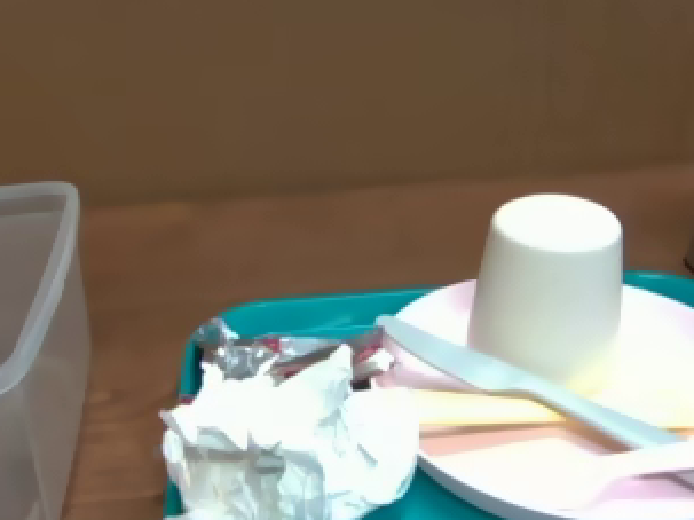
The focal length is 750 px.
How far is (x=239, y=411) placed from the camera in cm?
27.3

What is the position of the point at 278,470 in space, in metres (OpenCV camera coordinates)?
(-0.024, 0.074, 0.258)

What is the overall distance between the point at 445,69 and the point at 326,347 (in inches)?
11.98

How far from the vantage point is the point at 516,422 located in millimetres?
331

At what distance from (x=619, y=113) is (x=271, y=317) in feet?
1.19

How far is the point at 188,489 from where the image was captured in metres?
0.27

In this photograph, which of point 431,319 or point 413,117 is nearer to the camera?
point 431,319

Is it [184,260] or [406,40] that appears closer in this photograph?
[184,260]

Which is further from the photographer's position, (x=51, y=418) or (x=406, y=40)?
(x=406, y=40)

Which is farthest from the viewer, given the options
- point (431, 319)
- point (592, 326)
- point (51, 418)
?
point (431, 319)

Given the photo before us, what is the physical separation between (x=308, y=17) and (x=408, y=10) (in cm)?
7.5

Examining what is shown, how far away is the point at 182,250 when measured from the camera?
1.747ft

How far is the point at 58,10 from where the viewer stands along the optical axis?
52.8cm

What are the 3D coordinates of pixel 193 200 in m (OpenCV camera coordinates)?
(-0.128, -0.049, 0.612)

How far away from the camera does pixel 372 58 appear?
22.70 inches

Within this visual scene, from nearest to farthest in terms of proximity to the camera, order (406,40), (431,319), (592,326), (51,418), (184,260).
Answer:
(51,418), (592,326), (431,319), (184,260), (406,40)

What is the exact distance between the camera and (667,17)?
594 millimetres

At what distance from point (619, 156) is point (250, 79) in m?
0.31

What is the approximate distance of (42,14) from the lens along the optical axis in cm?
52.7

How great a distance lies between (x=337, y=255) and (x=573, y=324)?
0.21 metres

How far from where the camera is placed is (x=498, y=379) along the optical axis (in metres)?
0.34

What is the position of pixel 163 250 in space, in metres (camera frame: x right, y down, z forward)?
(-0.134, -0.007, 0.533)

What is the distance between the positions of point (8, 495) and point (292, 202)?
1.220 feet
